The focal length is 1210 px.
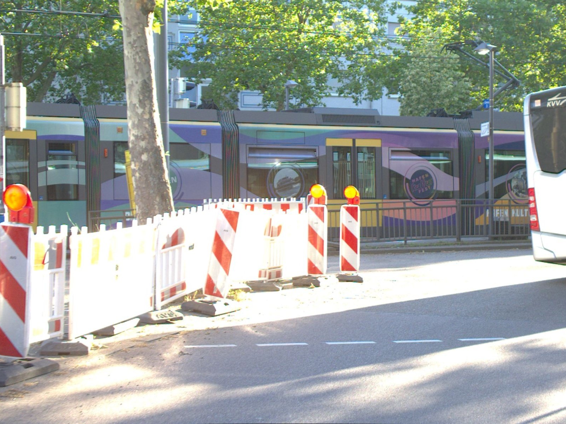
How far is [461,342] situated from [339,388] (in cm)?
309

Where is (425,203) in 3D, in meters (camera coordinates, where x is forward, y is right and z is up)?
(29.70, 3.50, 0.20)

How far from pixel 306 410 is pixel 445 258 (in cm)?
1669

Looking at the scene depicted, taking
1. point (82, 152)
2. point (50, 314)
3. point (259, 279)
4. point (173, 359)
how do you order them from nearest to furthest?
point (50, 314) → point (173, 359) → point (259, 279) → point (82, 152)

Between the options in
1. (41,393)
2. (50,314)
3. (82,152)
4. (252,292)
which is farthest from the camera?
(82,152)

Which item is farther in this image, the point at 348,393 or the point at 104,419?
the point at 348,393

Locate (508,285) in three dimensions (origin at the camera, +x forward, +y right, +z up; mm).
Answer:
(18396, 3427, -1111)

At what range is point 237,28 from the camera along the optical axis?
4683 centimetres

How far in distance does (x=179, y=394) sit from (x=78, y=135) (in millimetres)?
17270

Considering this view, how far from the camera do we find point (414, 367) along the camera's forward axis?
34.3 ft

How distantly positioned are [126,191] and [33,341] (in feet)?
55.5

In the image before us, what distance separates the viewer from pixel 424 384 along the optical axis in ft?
31.4

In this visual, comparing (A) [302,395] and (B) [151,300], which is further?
(B) [151,300]

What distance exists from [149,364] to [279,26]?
1592 inches

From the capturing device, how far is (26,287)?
932 cm

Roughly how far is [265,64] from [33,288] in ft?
125

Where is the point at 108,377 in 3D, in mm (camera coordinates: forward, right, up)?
(9686, -1390, -1311)

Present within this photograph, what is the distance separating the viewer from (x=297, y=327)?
13.2m

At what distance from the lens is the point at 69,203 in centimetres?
2539

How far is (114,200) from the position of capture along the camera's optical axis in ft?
85.2

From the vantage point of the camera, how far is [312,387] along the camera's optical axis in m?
9.30

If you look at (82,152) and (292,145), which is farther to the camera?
(292,145)

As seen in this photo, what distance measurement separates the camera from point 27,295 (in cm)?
932
